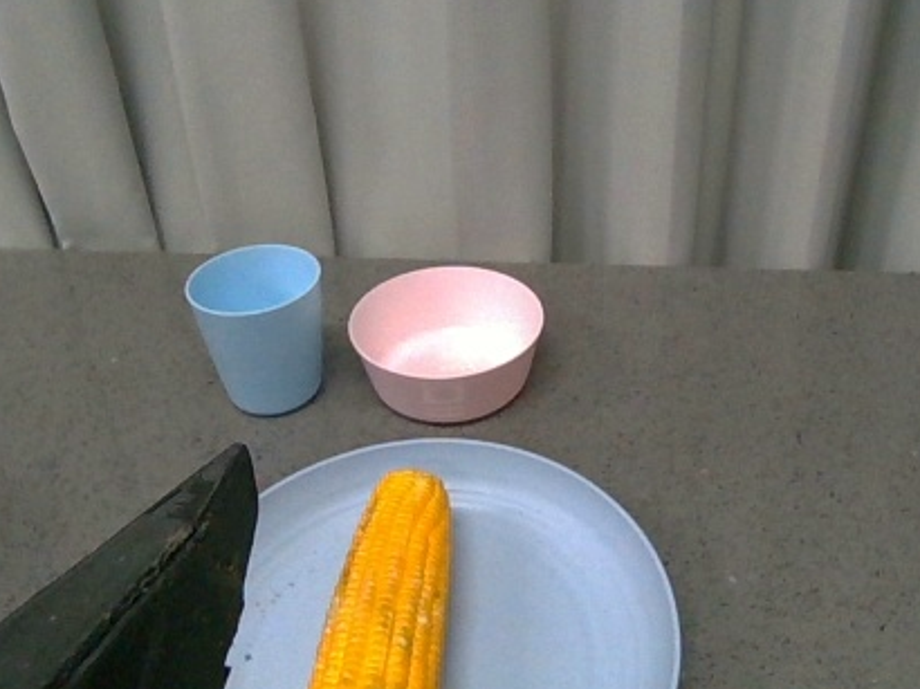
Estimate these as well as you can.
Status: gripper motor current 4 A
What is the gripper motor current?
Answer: 4 A
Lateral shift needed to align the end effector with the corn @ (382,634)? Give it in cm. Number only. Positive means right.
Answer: -6.7
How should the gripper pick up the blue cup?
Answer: Grip it gently around its sides so that it isn't squashed or tipped over.
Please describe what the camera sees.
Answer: A pale blue plate with a yellow corn cob on it sits on a speckled grey surface, with a blue cup and a pink bowl behind it. A pale grey curtain hangs in the background, and a dark gripper finger reaches in from the lower left.
